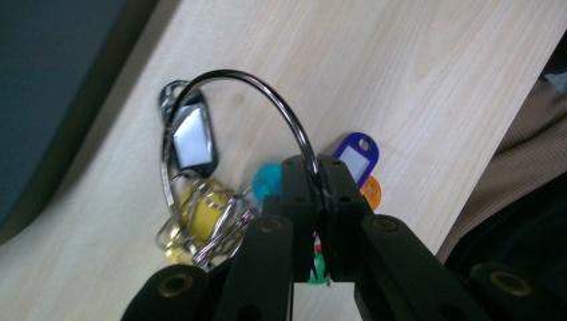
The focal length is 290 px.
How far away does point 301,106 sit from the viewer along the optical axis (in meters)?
0.150

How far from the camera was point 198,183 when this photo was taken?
142mm

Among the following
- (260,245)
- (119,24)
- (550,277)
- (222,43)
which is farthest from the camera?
(550,277)

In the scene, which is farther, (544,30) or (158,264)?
(544,30)

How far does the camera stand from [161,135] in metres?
0.138

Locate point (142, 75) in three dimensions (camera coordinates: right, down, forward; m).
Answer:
(-0.064, -0.039, 0.133)

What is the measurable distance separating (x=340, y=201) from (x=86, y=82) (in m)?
0.100

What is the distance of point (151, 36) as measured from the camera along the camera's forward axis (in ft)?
0.430

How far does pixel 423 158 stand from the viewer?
0.169 metres

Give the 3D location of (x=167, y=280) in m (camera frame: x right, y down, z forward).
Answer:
(-0.022, 0.023, 0.056)

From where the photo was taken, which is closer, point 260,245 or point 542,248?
point 260,245

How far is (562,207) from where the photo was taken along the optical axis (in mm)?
224

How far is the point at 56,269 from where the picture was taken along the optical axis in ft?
0.453

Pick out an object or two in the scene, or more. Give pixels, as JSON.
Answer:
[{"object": "key ring", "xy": [268, 106]}]

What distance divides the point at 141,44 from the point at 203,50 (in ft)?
0.091

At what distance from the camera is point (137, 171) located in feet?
0.455

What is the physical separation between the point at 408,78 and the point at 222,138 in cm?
10.6

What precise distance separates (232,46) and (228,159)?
5.5 centimetres
